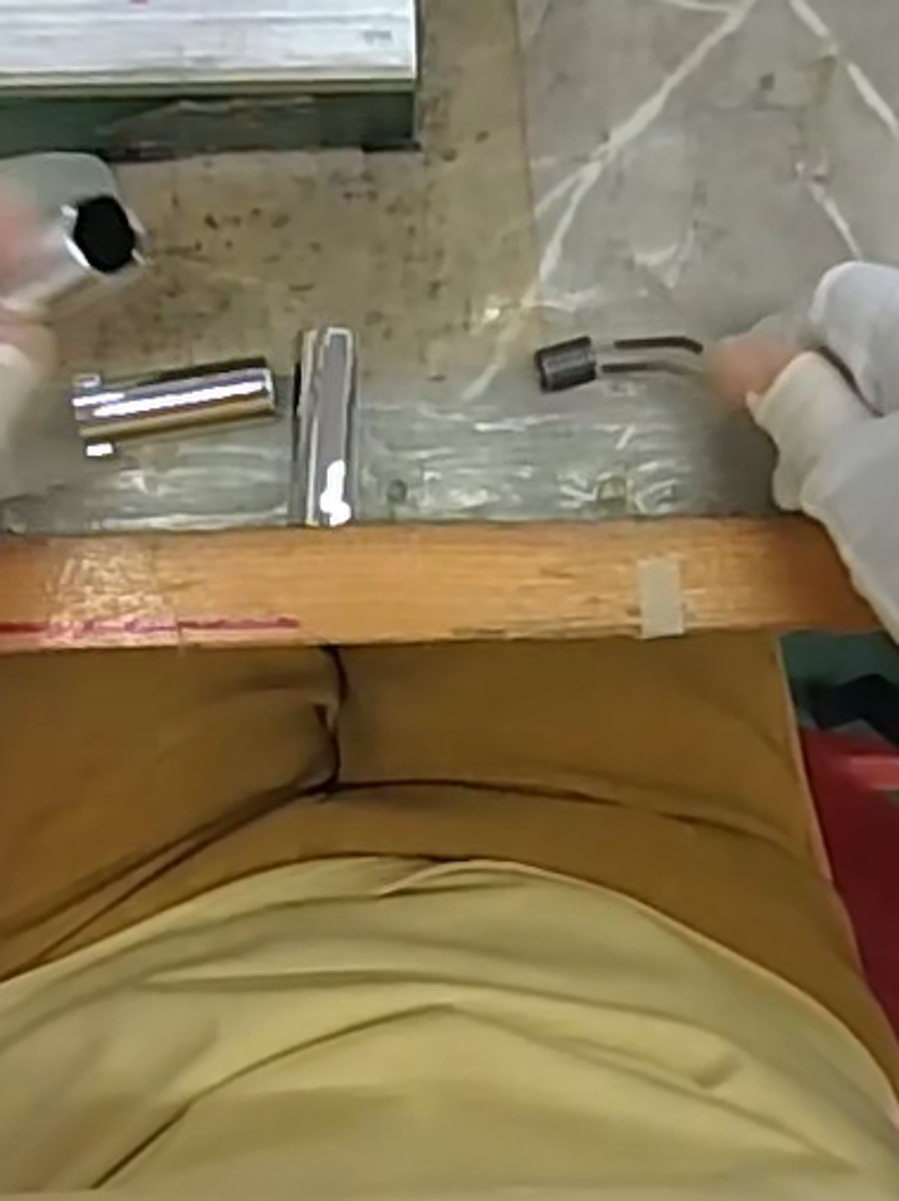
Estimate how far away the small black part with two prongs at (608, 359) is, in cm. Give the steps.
Endpoints: (533, 368), (704, 345)
Real span ≈ 4.4 cm
Apparent span = √((704 − 533)² + (368 − 345)²) = 173 px
Focal length ≈ 1390 px
Distance from the camera = focal length × real span / apparent span = 1390 × 4.4 / 173 = 35.4 cm
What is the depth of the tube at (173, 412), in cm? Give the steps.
Endpoints: (72, 420), (277, 396)
Real span ≈ 5.2 cm
Apparent span = √((277 − 72)² + (420 − 396)²) = 206 px
Distance from the camera = focal length × real span / apparent span = 1390 × 5.2 / 206 = 35.1 cm
